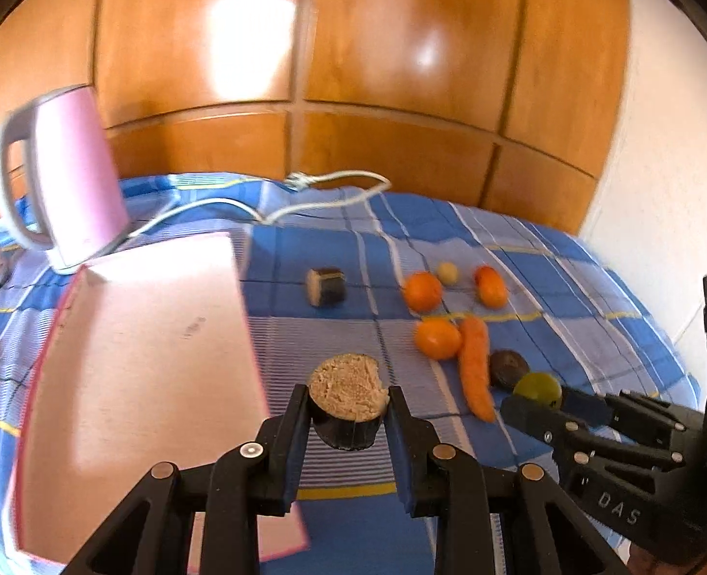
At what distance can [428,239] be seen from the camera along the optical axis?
41.3 cm

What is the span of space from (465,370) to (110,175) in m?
0.463

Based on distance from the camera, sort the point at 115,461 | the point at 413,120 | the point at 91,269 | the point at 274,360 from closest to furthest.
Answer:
1. the point at 115,461
2. the point at 274,360
3. the point at 91,269
4. the point at 413,120

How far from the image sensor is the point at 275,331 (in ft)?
0.787

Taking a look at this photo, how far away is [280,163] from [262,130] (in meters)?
0.069

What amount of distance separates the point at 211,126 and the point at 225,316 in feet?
1.198

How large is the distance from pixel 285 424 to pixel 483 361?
183 millimetres

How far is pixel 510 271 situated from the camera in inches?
14.80

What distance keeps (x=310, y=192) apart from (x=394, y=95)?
0.742 feet

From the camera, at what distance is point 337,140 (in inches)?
18.46

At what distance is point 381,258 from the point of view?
346mm

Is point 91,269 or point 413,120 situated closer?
point 91,269

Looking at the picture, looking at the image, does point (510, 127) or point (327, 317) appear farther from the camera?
point (510, 127)

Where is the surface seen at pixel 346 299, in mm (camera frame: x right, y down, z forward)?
(-7, 12, 288)

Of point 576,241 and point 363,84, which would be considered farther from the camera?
point 576,241

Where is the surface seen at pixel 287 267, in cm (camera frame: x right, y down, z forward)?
(-7.0, -2.2, 31.4)

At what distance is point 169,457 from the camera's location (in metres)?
0.135

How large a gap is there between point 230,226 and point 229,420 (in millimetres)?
240

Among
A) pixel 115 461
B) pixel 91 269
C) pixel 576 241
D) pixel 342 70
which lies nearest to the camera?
pixel 115 461

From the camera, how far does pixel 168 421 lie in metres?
0.154

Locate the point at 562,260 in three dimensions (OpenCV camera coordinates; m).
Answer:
(0.392, -0.060, 0.459)

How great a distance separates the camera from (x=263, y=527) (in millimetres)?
115

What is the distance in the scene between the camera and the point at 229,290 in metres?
0.265
